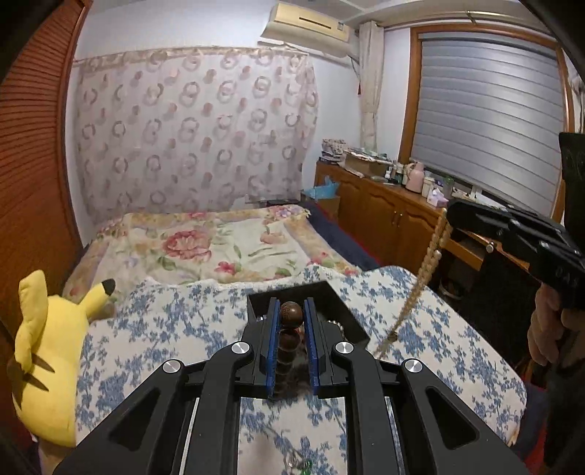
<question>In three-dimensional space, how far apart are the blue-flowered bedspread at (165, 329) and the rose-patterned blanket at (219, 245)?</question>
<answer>roughly 31.0 inches</answer>
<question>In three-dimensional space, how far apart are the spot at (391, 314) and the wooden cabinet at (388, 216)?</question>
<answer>roughly 52.4 inches</answer>
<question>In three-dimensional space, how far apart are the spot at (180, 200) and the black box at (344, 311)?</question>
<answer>roughly 76.7 inches</answer>
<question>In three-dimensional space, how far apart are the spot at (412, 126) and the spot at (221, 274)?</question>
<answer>roughly 76.8 inches</answer>
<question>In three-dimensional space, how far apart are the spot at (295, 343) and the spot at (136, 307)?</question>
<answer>roughly 24.8 inches</answer>
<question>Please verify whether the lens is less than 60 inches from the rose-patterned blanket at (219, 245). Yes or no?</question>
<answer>yes</answer>
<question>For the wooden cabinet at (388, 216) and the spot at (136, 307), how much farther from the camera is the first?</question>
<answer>roughly 39.8 inches</answer>
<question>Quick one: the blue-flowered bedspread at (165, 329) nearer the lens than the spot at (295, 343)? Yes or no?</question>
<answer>no</answer>
